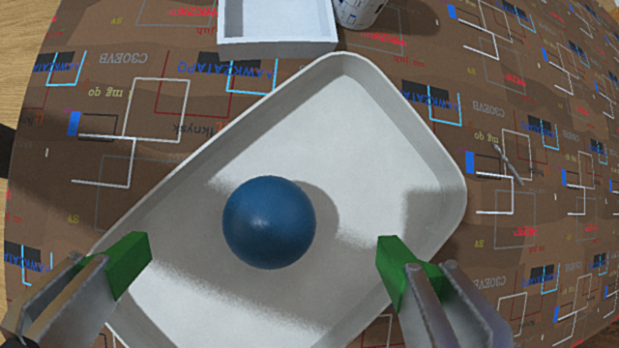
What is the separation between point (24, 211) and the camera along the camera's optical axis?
0.651 feet

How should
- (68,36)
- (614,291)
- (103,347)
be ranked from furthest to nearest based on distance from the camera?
(614,291) > (68,36) > (103,347)

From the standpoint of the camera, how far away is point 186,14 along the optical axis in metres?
0.255

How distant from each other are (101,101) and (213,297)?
0.203 meters

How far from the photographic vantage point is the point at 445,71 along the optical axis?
303 millimetres

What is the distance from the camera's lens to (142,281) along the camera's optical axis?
215 mm

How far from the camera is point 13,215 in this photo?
19.4 centimetres

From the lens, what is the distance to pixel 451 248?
0.902 ft

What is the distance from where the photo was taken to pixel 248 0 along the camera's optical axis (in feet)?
0.871

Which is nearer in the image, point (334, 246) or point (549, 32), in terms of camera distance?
point (334, 246)

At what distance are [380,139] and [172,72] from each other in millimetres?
201

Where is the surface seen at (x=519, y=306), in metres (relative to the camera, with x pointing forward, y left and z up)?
(0.286, -0.261, -0.165)

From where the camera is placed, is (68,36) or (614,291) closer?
(68,36)

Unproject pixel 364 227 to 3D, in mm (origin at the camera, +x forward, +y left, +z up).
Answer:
(257, -48, -47)

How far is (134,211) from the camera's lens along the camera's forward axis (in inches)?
7.55

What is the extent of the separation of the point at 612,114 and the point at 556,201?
353 mm

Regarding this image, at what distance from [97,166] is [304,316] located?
224 millimetres
